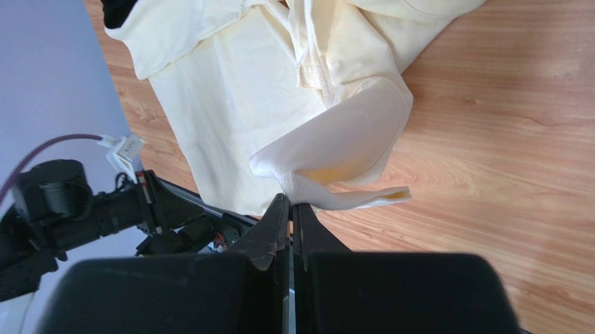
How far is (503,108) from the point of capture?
26.3 cm

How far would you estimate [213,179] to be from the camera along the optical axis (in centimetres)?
59.4

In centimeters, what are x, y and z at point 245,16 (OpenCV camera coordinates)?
(-6.2, -19.1, 38.0)

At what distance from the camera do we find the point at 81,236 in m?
0.39

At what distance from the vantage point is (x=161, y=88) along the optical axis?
0.56 meters

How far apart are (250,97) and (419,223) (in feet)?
0.93

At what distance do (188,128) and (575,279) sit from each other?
57.7cm

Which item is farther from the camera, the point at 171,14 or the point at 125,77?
the point at 125,77

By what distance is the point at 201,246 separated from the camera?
0.63 meters

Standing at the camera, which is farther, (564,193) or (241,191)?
(241,191)

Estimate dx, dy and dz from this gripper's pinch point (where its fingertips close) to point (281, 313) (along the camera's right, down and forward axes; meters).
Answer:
(-0.002, 0.016, -0.082)

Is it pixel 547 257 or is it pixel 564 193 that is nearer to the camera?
pixel 564 193

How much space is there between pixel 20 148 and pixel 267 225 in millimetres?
764

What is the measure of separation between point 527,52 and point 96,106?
817mm

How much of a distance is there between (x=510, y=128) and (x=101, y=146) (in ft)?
2.72

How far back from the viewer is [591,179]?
24.9 cm

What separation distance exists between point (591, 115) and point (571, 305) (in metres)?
0.20

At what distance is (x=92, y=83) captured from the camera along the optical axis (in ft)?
2.28

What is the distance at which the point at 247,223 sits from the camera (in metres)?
0.60

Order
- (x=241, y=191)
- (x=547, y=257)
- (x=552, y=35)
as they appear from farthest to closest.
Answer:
(x=241, y=191) → (x=547, y=257) → (x=552, y=35)

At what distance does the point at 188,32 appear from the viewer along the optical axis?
1.485 ft

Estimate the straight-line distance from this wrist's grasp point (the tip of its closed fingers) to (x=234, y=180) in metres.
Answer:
0.41

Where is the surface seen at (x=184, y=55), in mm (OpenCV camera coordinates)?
(-176, -178, 481)

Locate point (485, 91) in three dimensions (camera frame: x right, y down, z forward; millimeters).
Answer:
(172, -67, 265)

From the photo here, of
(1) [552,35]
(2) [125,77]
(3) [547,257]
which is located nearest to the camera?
(1) [552,35]

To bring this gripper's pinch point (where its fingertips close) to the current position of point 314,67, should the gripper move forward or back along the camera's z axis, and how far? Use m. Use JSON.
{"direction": "forward", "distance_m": 0.176}

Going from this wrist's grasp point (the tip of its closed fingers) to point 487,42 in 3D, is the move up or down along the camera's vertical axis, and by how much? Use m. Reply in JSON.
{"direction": "up", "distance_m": 0.121}
